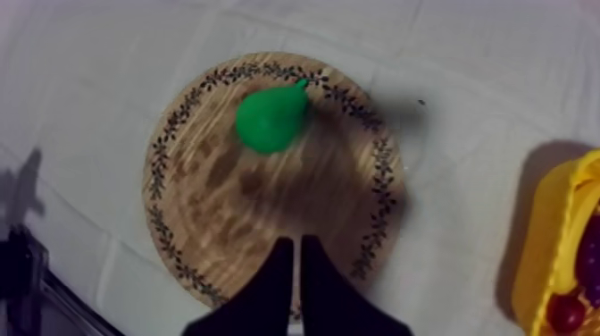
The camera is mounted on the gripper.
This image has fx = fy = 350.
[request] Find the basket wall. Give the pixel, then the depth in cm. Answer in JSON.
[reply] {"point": [545, 232], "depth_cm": 27.0}
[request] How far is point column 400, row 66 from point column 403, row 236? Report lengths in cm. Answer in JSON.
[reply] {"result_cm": 18.7}
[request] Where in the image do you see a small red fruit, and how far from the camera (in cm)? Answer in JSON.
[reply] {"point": [566, 313], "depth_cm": 28.7}
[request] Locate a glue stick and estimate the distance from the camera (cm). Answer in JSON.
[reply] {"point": null, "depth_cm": null}
